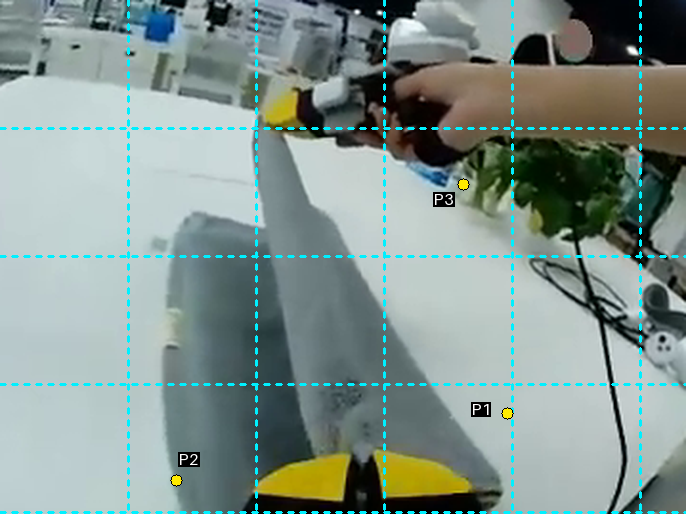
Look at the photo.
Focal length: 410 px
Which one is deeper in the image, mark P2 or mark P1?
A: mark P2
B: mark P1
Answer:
B
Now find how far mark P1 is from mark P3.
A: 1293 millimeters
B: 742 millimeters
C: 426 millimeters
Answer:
B
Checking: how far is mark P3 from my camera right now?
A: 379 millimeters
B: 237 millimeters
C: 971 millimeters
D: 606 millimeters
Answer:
C
